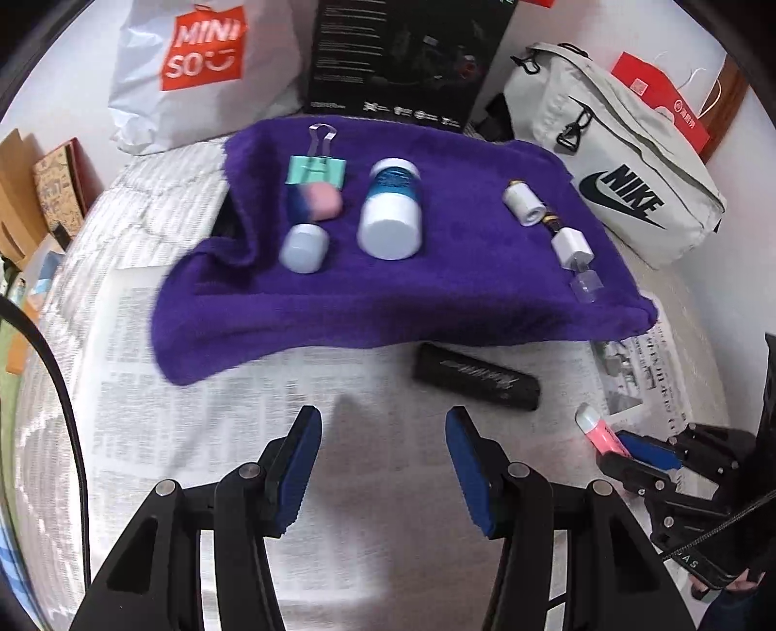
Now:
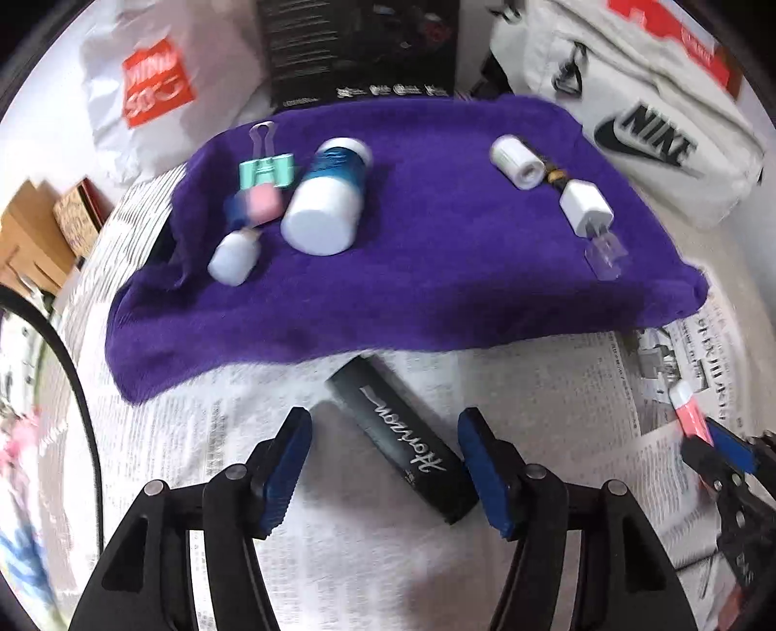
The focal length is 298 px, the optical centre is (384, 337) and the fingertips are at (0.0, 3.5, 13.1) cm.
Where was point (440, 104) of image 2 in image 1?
[470, 141]
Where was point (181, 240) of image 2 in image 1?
[246, 220]
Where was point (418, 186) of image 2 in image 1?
[448, 210]
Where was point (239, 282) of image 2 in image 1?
[311, 271]
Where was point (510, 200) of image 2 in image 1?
[516, 234]
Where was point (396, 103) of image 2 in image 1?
[435, 133]
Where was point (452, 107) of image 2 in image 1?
[480, 147]
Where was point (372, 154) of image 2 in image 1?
[421, 177]
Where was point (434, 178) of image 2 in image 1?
[460, 206]
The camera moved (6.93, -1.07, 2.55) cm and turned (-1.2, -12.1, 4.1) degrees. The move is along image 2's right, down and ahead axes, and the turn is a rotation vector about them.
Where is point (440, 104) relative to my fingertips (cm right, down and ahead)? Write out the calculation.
Match in image 1: (470, 141)
Lens distortion: noticeable, but triangulation still works here
Without the rotation = (470, 141) rotated by (1.2, 12.1, -4.1) degrees = (529, 106)
Disparity in x = 529 - 440 = 89 px
Pixels from centre = 529 - 384 = 145 px
Depth = (focal length * move right - pixels from centre * move ahead) / disparity = (298 * 6.93 - 145 * 2.55) / 89 = (2065.14 - 369.75) / 89 = 1695.39 / 89 = 19.0 cm
Right of the camera: about 4.8 cm
Down from the camera: about -19.5 cm
Offset = (right, down, depth) - fingertips = (4.8, -19.5, 19.0) - (0.0, 3.5, 13.1) = (4.8, -23.0, 5.9) cm
Between the fingers? no
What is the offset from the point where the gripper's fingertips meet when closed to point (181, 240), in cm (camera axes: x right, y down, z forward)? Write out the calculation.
Match in image 1: (246, 220)
Lens distortion: too large to triangulate
Estimated depth: about 14.1 cm
Right of the camera: about -12.1 cm
Down from the camera: about -5.7 cm
Offset = (right, down, depth) - fingertips = (-12.1, -5.7, 14.1) - (0.0, 3.5, 13.1) = (-12.1, -9.2, 1.0) cm
Between the fingers? no
